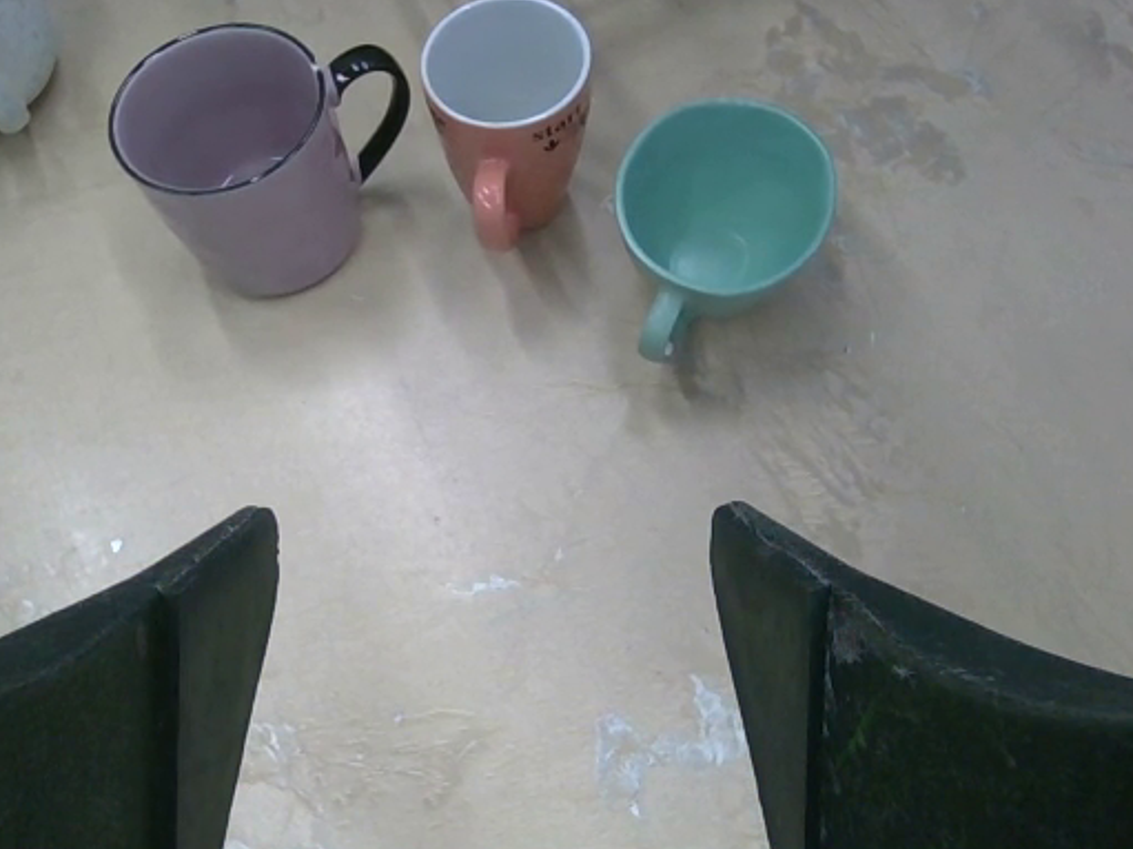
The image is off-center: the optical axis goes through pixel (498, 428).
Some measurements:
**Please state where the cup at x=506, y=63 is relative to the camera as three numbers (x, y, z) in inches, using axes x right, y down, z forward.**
(0.1, -6.1, 14.6)

